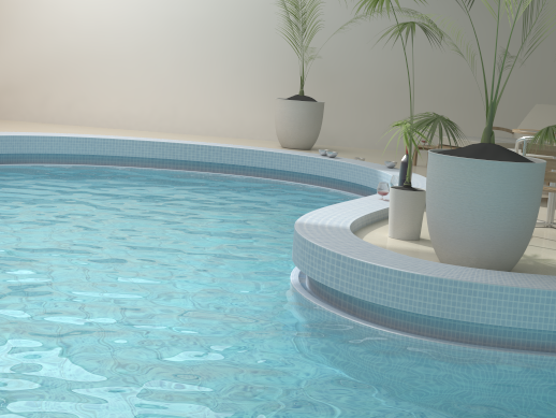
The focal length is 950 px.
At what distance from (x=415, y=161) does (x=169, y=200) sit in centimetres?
377

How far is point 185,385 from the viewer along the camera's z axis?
12.7 ft

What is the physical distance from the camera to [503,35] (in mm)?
13366

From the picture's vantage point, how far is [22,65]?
44.5 ft

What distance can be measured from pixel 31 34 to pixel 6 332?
388 inches

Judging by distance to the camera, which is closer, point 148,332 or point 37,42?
point 148,332

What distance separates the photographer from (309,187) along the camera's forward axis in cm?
1071

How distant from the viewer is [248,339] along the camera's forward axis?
4.60m

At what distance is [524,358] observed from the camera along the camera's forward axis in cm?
462

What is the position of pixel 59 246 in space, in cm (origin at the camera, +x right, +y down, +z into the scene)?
(-146, 25, 643)

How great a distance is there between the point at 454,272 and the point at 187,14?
9357 millimetres

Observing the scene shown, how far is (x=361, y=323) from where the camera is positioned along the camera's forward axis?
16.5 feet

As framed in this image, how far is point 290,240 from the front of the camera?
732 centimetres

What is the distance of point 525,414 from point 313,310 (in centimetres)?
165

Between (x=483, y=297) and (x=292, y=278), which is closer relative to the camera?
(x=483, y=297)

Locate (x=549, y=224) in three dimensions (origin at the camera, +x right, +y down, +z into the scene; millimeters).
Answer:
(2074, 115, 7243)

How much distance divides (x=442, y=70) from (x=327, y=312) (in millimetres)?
8867

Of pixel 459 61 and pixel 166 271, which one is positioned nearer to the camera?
pixel 166 271

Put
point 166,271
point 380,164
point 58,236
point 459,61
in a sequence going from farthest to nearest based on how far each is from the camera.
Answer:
point 459,61, point 380,164, point 58,236, point 166,271

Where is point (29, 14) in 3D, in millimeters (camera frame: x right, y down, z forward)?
(-3511, -2748, 13469)

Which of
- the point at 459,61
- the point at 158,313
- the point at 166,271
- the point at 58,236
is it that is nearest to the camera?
the point at 158,313

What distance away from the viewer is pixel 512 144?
10.4m

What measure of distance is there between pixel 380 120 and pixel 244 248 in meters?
7.12
